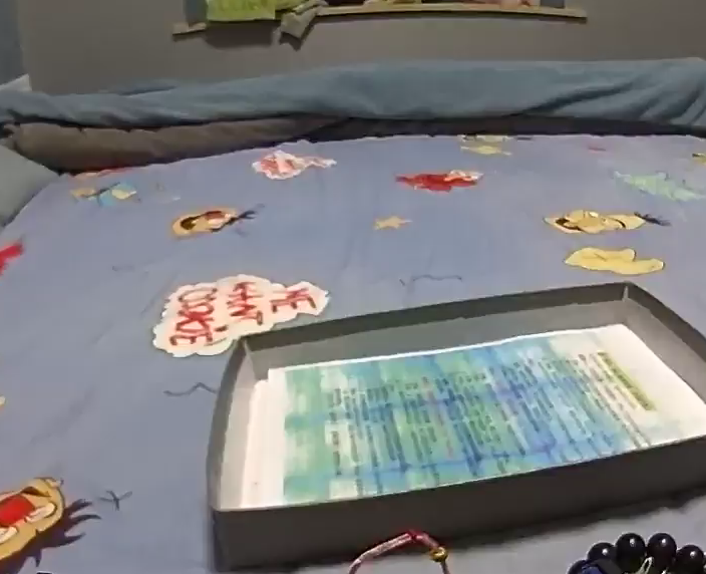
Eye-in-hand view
1. What's the distance to the point at [181, 472] from the camera position?
0.335 meters
2. Determine the distance from the point at [577, 557] to the point at [181, 472].
0.222 meters
3. In this photo, does the point at [555, 183] lie less than 1 meter from the point the shot was taken from? Return a boolean.
True
